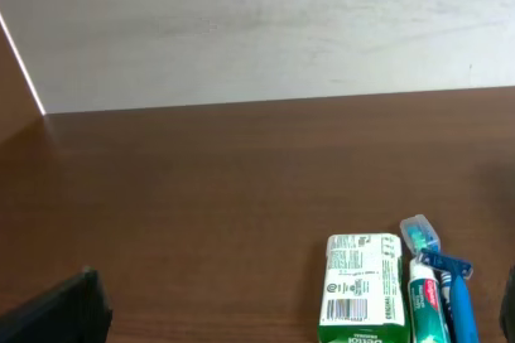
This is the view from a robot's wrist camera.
the toothpaste tube seen at (420,290) approach depth from the jaw tips: 5 inches
required lateral move for the toothpaste tube seen at (420,290): Right
